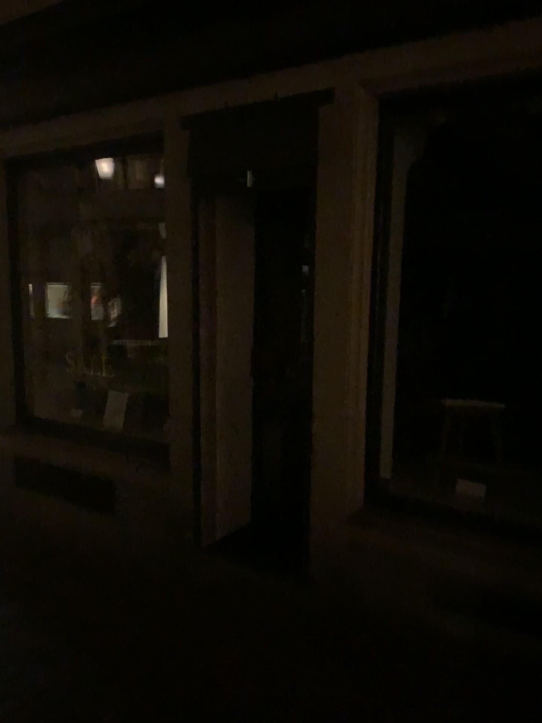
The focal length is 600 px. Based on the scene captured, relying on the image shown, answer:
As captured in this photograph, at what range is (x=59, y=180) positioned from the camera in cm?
442

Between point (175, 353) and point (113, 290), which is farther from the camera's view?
point (113, 290)

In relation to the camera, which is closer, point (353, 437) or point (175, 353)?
point (353, 437)

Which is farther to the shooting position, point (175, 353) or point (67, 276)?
point (67, 276)

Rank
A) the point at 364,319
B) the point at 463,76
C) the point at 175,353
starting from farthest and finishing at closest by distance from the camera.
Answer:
the point at 175,353 → the point at 364,319 → the point at 463,76

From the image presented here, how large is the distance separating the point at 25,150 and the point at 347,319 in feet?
8.85

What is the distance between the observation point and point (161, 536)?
3.78 m

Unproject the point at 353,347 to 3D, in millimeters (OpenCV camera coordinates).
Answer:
(405, -30, 2934)

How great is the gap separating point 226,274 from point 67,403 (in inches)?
75.8

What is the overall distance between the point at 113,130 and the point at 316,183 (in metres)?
1.46

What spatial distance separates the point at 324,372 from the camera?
3.02 metres

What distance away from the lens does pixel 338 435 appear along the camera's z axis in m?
3.03

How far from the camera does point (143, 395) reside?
4.62 m

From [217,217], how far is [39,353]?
6.84 feet

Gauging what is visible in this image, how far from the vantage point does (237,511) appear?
3.98 meters

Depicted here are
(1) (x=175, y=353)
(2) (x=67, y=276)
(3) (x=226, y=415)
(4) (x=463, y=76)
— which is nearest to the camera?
(4) (x=463, y=76)

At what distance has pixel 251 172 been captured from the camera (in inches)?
124

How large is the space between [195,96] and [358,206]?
1.14m

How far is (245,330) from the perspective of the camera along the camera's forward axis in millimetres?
3832

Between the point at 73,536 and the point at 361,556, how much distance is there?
2.04m

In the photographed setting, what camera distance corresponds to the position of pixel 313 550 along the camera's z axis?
124 inches

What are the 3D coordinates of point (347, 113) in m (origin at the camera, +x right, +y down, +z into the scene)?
(0.36, -1.11, 2.78)

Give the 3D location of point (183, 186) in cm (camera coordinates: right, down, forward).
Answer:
(-48, -92, 331)
